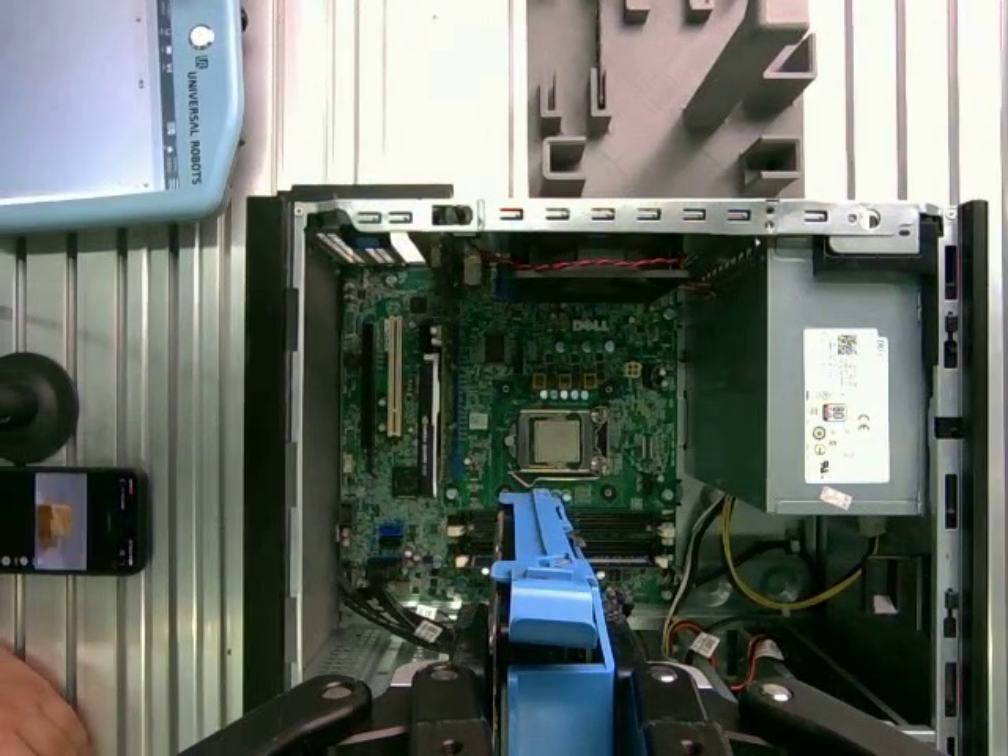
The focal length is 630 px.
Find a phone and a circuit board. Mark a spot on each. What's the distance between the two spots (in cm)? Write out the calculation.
Phone: pixel (71, 520), depth: about 45.7 cm
Circuit board: pixel (544, 394), depth: about 44.5 cm
Gap in the image plane: about 36.2 cm
Depth gap = 45.7 - 44.5 = 1.2 cm
Straight-line distance = sqrt(gap in the image plane^2 + depth gap^2) = sqrt(36.2^2 + 1.2^2) = 36.2 cm
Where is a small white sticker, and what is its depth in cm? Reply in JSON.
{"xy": [704, 644], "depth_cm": 38.1}
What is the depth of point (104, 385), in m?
0.471
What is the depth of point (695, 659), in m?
0.385
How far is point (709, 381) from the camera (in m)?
0.406
